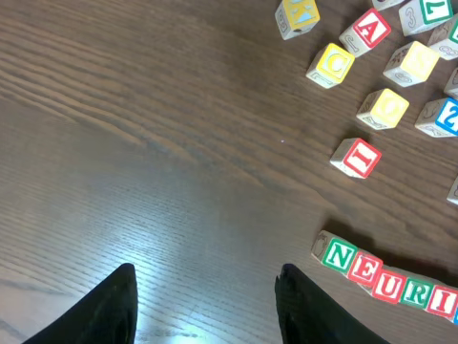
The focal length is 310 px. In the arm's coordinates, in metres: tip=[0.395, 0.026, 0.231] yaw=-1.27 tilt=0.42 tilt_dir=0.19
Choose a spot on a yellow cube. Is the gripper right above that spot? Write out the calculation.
Yellow cube: at (384, 109)
Where the gripper would land: (193, 195)
Gap right in the image ≈ 0.188 m
Gap up in the image ≈ 0.088 m
Image right, in the arm's axes = (cos(yaw), sin(yaw)) = (cos(-1.27), sin(-1.27)) = (0.296, -0.955)
Image up, in the arm's axes = (-sin(yaw), cos(yaw)) = (0.955, 0.296)
Move = gap right × image right + gap up × image up = 0.188 × (0.296, -0.955) + 0.088 × (0.955, 0.296) = (0.140, -0.153) m
Target = tip + move = (0.395, 0.026) + (0.140, -0.153) = (0.535, -0.127) m
Distance to move = √(0.140² + (-0.153)²) = 0.207 m
Lined up (within 0.02 m)? 0.207 ≥ 0.02, so no
